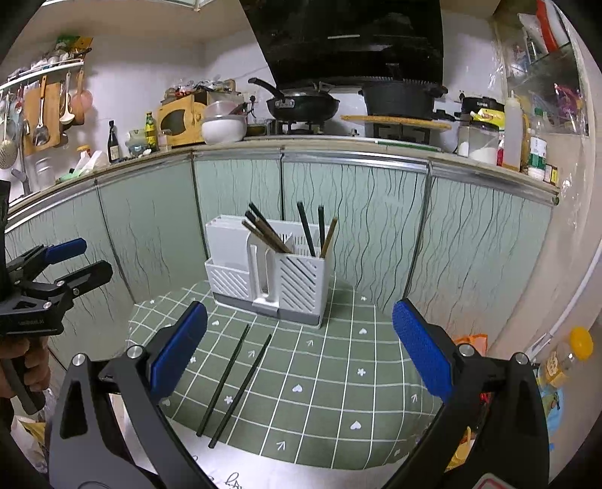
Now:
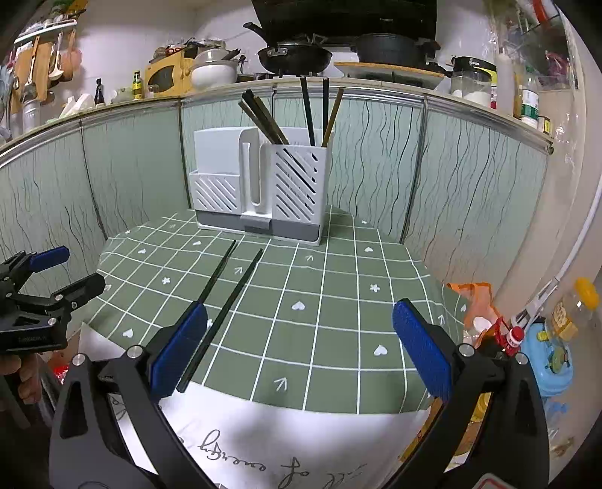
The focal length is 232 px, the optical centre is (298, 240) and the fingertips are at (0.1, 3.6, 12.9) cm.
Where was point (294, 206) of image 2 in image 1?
[297, 300]
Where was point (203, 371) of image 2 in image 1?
[227, 434]
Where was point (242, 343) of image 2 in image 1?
[254, 416]
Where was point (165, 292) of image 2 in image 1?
[193, 371]
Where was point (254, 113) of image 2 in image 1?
[259, 229]
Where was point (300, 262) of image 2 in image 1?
[302, 348]
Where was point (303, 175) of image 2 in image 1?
[304, 279]
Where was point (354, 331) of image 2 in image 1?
[338, 410]
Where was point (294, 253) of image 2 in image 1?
[297, 337]
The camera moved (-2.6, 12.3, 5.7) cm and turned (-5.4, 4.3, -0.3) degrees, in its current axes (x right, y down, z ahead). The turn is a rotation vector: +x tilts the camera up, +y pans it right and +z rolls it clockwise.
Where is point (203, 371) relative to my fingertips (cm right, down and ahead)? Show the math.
Same point in image 1: (227, 434)
Lens distortion: too large to triangulate
Estimated depth ≈ 18.8 cm
Right of the camera ≈ -9.4 cm
Down from the camera ≈ 13.0 cm
From the fingertips = (right, down, depth) - fingertips = (-9.4, 13.0, 18.8) - (0.1, 3.6, 12.9) = (-9.5, 9.4, 5.9) cm
Between the fingers? no
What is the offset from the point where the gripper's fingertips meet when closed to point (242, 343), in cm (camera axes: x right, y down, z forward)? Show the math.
Same point in image 1: (254, 416)
Lens distortion: too large to triangulate
Estimated depth ≈ 22.3 cm
Right of the camera ≈ -6.0 cm
Down from the camera ≈ 10.9 cm
From the fingertips = (right, down, depth) - fingertips = (-6.0, 10.9, 22.3) - (0.1, 3.6, 12.9) = (-6.1, 7.3, 9.4) cm
Between the fingers? no
